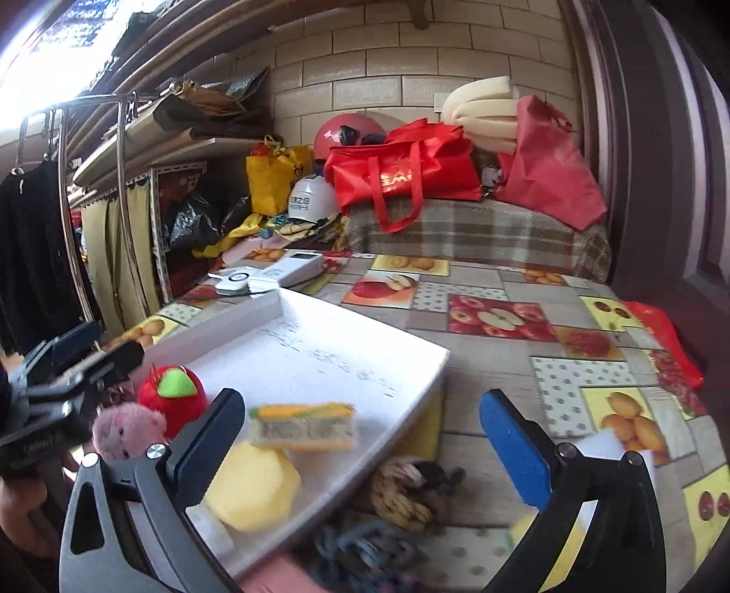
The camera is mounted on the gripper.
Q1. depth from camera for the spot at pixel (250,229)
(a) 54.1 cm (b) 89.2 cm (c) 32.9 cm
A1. b

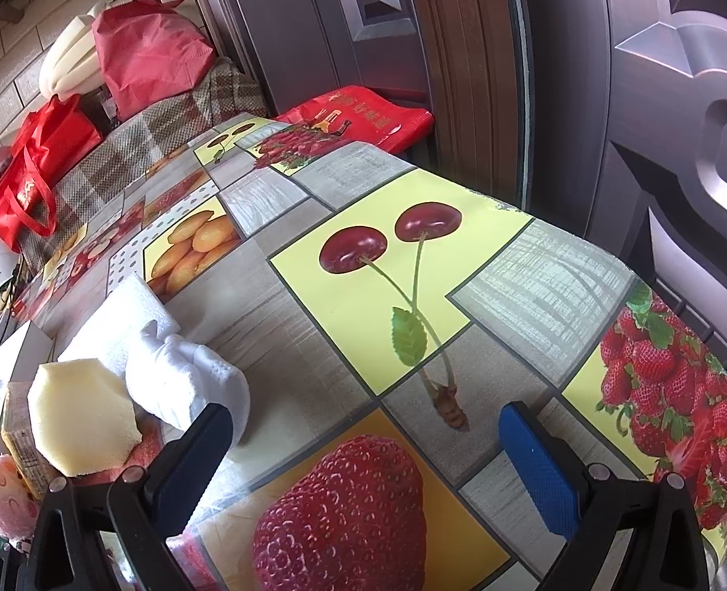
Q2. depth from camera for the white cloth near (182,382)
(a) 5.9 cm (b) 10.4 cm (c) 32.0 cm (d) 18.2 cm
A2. b

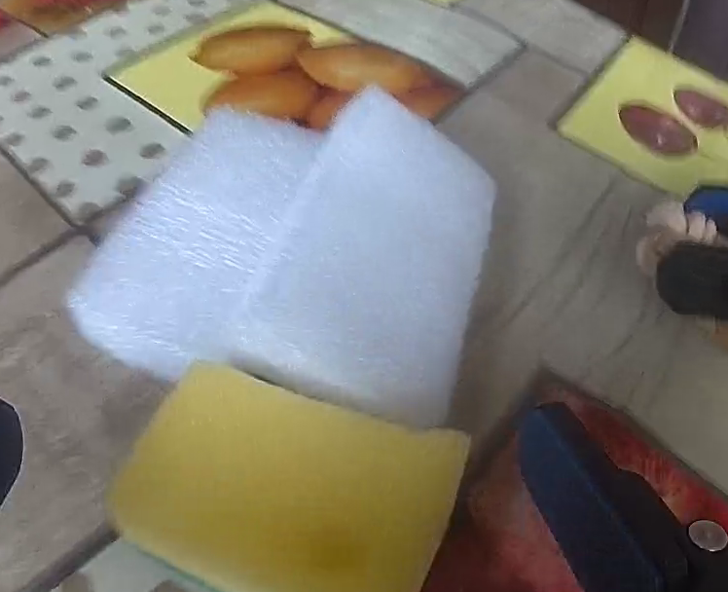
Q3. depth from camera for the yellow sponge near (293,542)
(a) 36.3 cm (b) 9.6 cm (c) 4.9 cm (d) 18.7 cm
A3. b

